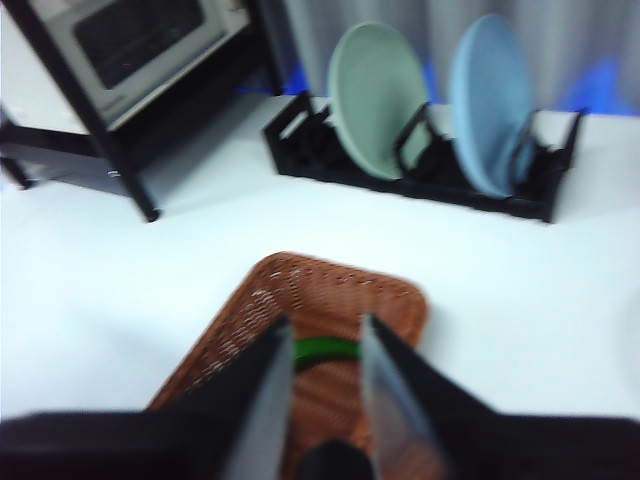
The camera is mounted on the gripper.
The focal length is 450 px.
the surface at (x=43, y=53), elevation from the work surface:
266 mm
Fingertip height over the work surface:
299 mm
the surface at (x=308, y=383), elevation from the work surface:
16 mm
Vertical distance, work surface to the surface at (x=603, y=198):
0 mm
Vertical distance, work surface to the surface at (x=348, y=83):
147 mm
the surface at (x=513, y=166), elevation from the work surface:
60 mm
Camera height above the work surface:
405 mm
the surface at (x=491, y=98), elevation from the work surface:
107 mm
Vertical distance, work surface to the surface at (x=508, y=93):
94 mm
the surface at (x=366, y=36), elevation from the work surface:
179 mm
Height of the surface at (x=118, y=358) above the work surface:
0 mm
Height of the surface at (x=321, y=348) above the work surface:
41 mm
